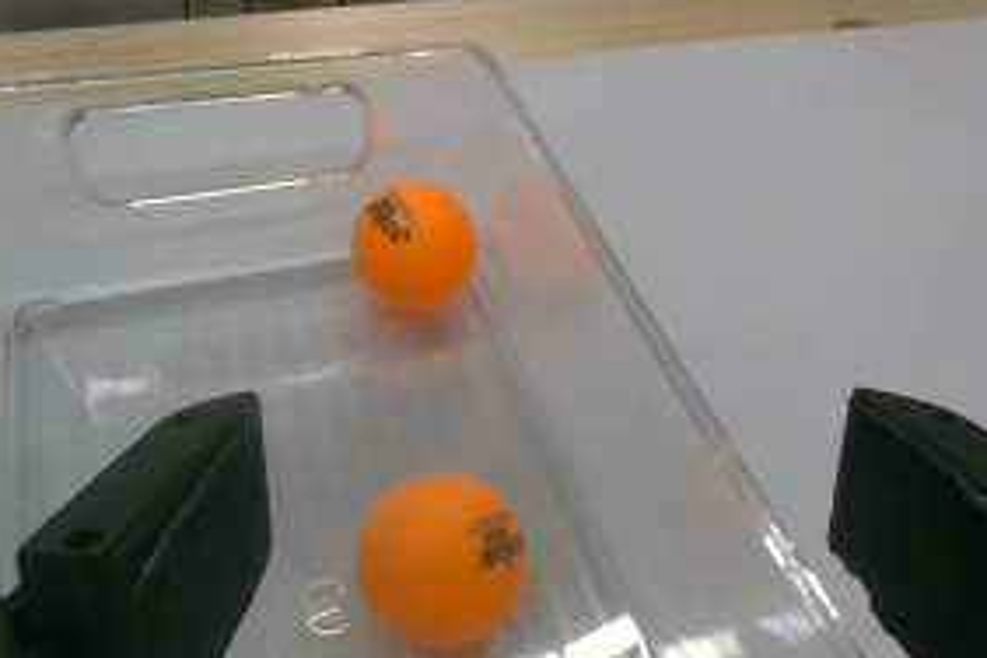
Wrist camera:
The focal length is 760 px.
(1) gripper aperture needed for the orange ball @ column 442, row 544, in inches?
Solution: That'd be about 1.5 inches.
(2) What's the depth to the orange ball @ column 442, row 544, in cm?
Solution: 16.8 centimetres.
